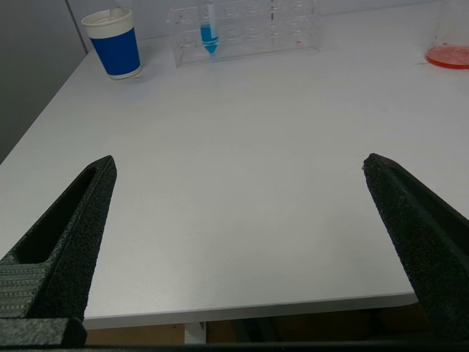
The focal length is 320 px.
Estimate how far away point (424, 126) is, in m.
0.327
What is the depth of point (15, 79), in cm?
79.5
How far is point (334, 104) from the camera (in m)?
0.380
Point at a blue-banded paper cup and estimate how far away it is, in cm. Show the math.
Location: (110, 32)
Edge pixels: (94, 48), (136, 40)
Span in pixels = √((136 - 94)² + (48 - 40)²) = 43 px
Real span ≈ 6.4 cm
Depth = focal length × real span / span in pixels = 320 × 6.4 / 43 = 47.6 cm
